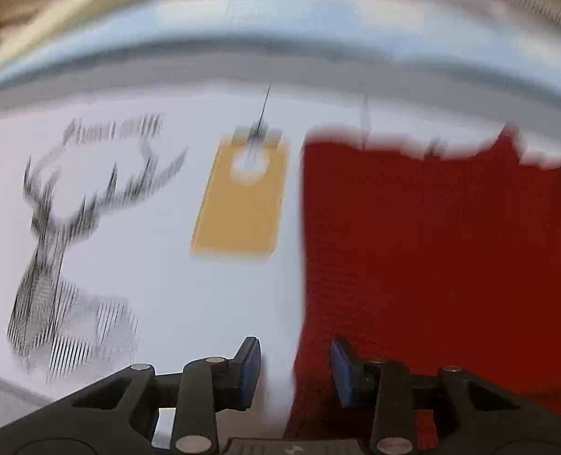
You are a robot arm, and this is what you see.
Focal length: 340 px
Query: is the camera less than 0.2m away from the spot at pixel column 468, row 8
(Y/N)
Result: N
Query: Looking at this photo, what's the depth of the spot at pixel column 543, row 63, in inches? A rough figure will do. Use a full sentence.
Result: The spot at pixel column 543, row 63 sits 16in from the camera.
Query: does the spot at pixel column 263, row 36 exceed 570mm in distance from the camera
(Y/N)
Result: N
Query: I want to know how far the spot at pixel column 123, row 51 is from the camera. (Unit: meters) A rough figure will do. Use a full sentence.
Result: The depth of the spot at pixel column 123, row 51 is 0.41m.
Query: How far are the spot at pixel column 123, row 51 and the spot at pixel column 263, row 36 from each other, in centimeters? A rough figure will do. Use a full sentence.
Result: Measured point to point, the spot at pixel column 123, row 51 and the spot at pixel column 263, row 36 are 20cm apart.
